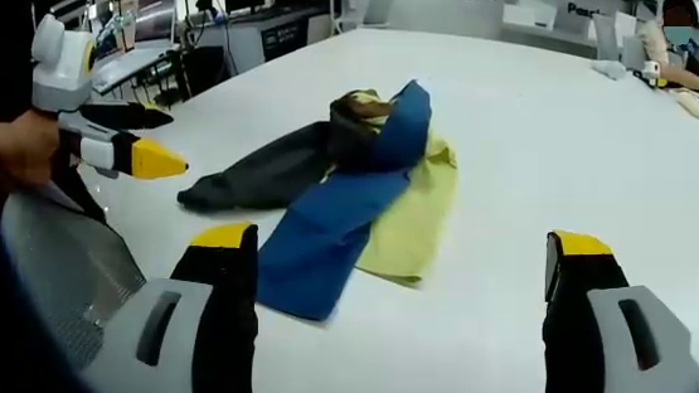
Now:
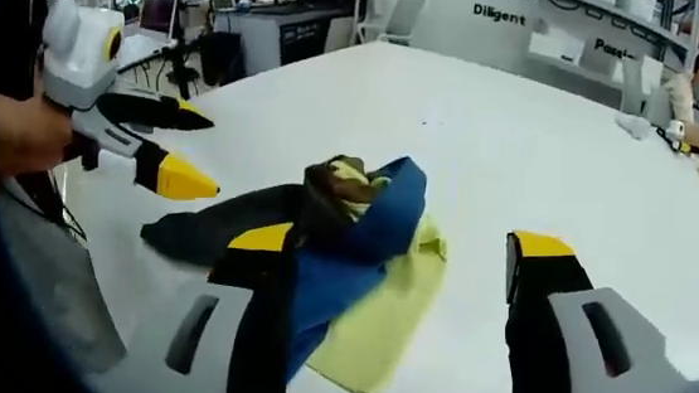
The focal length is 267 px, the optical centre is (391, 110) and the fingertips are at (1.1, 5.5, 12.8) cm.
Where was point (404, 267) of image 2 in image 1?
[424, 174]
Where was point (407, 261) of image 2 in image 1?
[425, 170]
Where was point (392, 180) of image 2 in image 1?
[402, 98]
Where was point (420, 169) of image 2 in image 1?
[424, 90]
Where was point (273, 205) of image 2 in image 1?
[303, 144]
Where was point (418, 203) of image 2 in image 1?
[426, 110]
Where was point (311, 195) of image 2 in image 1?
[338, 122]
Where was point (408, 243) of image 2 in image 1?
[424, 144]
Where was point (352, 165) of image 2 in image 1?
[368, 93]
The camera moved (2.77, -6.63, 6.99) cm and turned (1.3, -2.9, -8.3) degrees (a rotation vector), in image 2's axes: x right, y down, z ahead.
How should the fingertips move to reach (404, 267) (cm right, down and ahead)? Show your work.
Match in image 1: (424, 174)
Lens distortion: too large to triangulate
Depth ≈ 23.0 cm
Right of the camera ≈ 1.3 cm
Down from the camera ≈ 15.5 cm
Offset = (right, down, depth) − fingertips = (1.3, 15.5, 23.0) − (1.1, 5.5, 12.8) = (0.2, 10.0, 10.2) cm
Is that point where the fingertips would close? no
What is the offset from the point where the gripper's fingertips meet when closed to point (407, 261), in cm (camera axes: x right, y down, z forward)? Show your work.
Match in image 1: (425, 170)
Lens distortion: too large to triangulate
Depth ≈ 23.6 cm
Right of the camera ≈ 1.6 cm
Down from the camera ≈ 15.1 cm
Offset = (right, down, depth) − fingertips = (1.6, 15.1, 23.6) − (1.1, 5.5, 12.8) = (0.5, 9.6, 10.8) cm
Is that point where the fingertips would close? no
